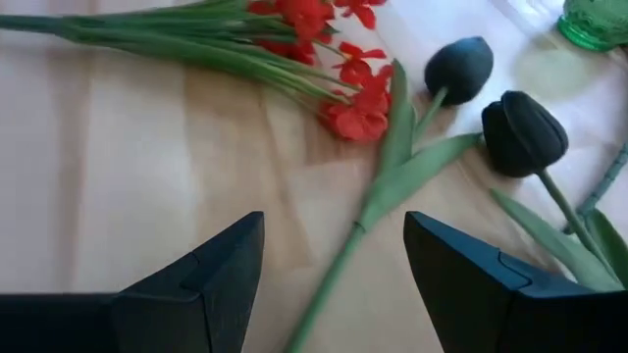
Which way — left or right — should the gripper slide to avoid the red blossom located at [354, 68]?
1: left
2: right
1: left
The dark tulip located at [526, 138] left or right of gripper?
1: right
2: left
1: right
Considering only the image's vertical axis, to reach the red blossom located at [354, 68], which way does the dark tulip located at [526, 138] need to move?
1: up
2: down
1: up
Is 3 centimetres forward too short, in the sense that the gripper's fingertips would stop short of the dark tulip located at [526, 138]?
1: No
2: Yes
2: Yes
